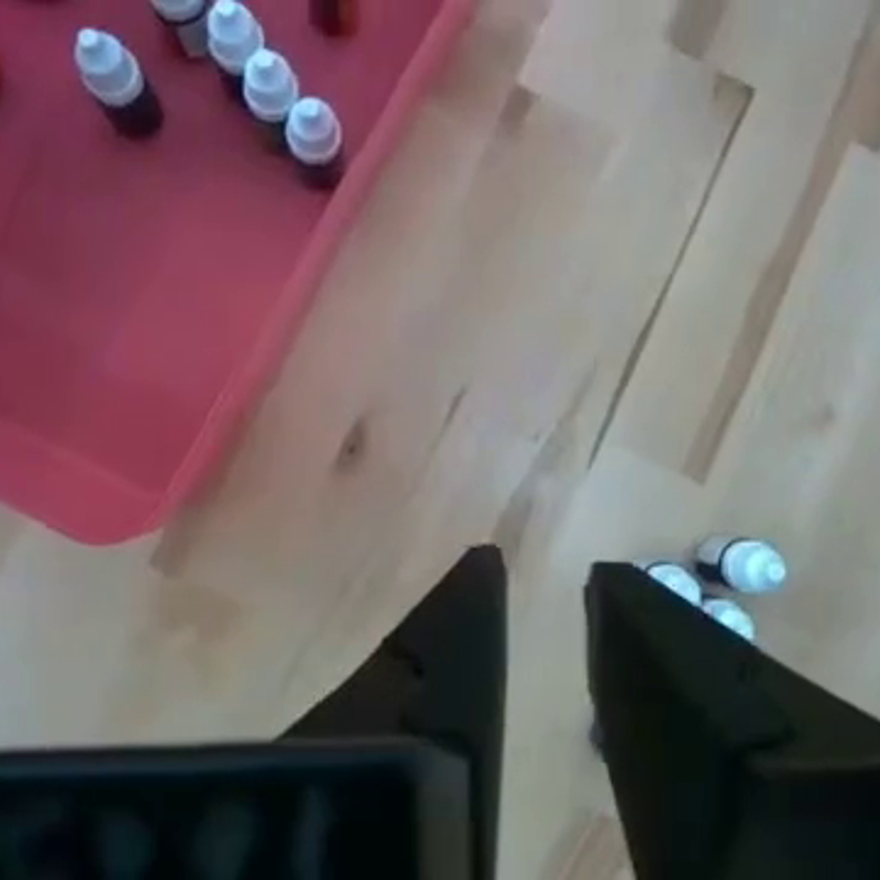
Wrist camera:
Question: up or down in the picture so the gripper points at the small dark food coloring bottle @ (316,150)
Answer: up

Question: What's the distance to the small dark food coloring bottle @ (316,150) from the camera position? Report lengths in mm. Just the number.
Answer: 260

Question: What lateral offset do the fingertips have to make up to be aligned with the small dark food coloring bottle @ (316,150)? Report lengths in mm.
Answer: 66 to the left

